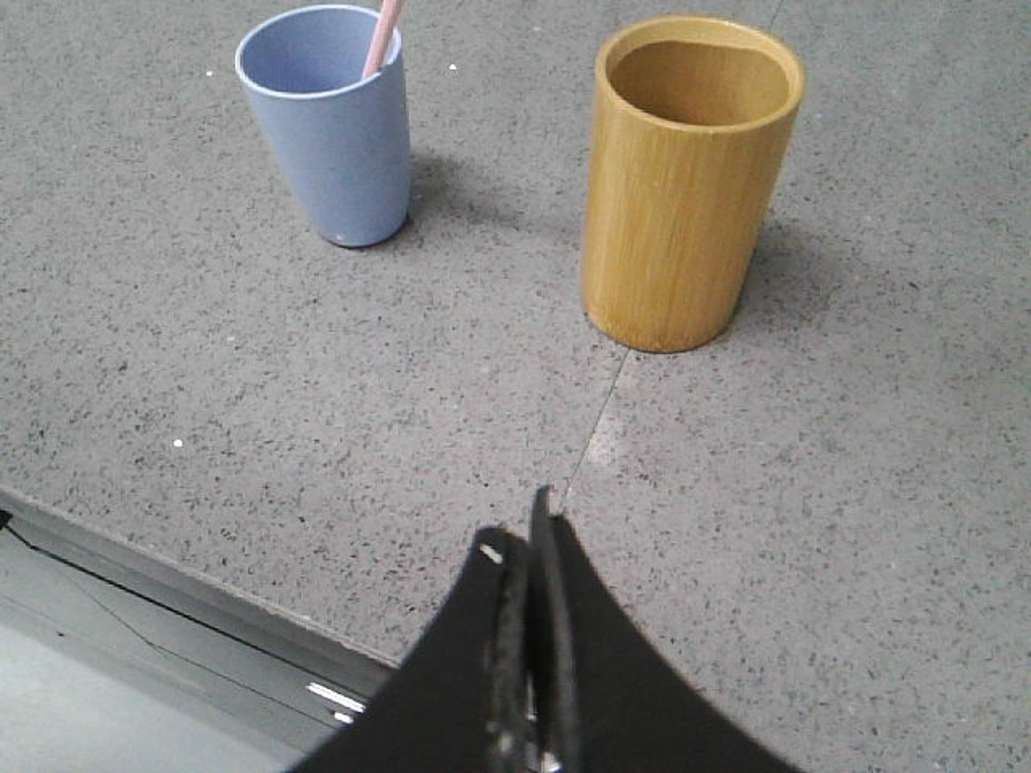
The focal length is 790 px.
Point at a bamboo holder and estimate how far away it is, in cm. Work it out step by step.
Location: (696, 92)
Opposite edges: (589, 178), (773, 190)
Size in the image = √((773 - 589)² + (190 - 178)²) = 184 px
True size ≈ 7.6 cm
Distance from the camera = focal length · true size / size in the image = 790 · 7.6 / 184 = 32.6 cm
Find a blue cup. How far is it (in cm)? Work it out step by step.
Location: (334, 128)
Opposite edges: (263, 133), (406, 119)
Size in the image = √((406 - 263)² + (133 - 119)²) = 144 px
True size ≈ 6.9 cm
Distance from the camera = focal length · true size / size in the image = 790 · 6.9 / 144 = 37.9 cm
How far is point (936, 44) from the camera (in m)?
0.555
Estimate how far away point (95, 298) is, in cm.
43.2
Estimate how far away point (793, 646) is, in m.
0.309
